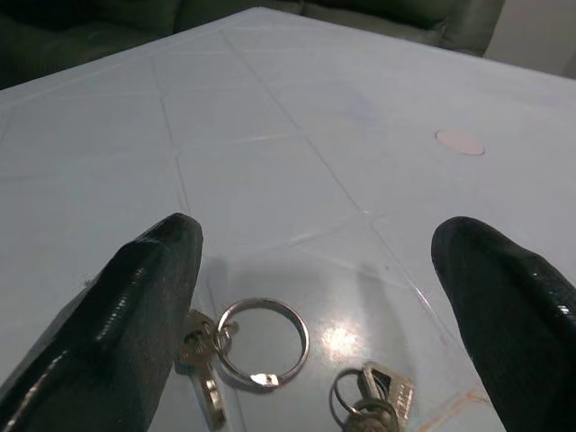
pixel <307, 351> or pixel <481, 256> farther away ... pixel <307, 351>
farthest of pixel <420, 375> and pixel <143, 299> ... pixel <420, 375>
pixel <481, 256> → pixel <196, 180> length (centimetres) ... 19.0
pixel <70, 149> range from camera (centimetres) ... 24.3
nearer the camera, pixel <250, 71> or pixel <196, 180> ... pixel <196, 180>
